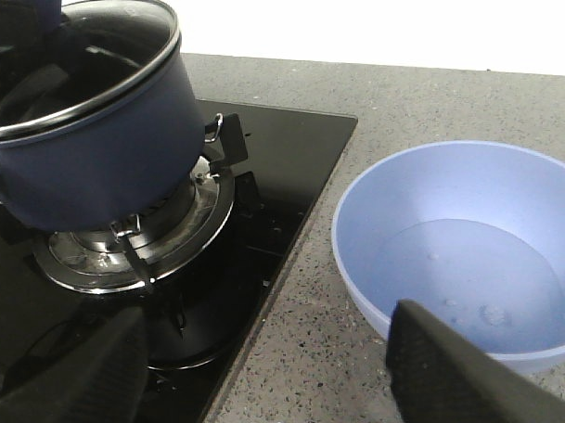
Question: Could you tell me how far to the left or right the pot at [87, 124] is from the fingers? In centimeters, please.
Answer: 10.0 cm to the left

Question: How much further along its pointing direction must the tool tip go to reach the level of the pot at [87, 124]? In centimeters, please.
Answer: 15.6 cm

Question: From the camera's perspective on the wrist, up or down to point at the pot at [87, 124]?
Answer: up

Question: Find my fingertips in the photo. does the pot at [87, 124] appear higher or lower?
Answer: higher

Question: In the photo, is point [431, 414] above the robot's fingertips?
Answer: no

